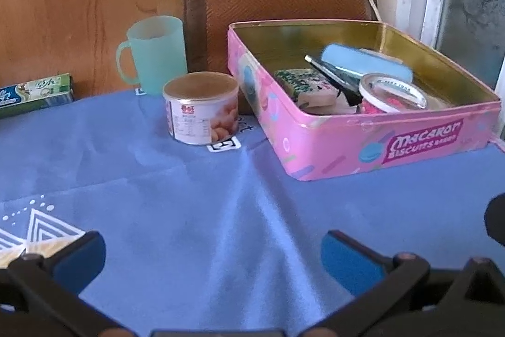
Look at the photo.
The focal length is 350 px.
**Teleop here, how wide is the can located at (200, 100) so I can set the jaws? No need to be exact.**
8 centimetres

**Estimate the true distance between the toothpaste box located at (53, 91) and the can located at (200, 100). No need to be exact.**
27 centimetres

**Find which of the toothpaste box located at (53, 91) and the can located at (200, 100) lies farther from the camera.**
The toothpaste box

